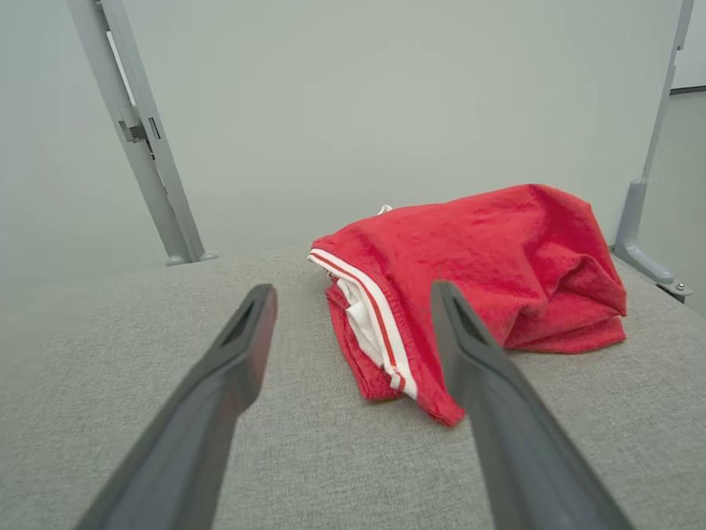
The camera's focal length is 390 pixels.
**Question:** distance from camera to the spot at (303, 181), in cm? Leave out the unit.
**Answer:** 72

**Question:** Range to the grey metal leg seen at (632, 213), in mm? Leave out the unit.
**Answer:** 865

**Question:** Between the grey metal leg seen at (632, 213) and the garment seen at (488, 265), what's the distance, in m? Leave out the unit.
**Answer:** 0.81

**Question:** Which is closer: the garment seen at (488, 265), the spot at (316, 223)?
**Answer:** garment seen at (488, 265)

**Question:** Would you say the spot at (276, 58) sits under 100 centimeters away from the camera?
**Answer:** yes

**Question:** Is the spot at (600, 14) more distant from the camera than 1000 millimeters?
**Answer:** no

